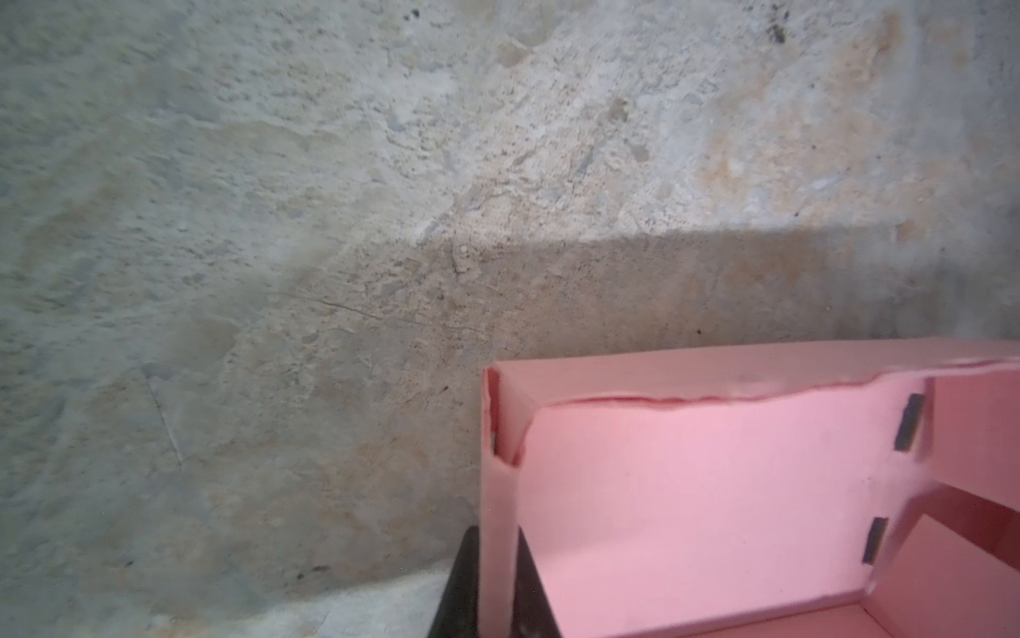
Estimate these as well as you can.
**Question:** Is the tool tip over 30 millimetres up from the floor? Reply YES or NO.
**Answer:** NO.

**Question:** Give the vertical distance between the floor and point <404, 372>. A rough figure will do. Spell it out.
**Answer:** Zero millimetres.

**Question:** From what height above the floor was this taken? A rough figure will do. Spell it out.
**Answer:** One hundred five millimetres.

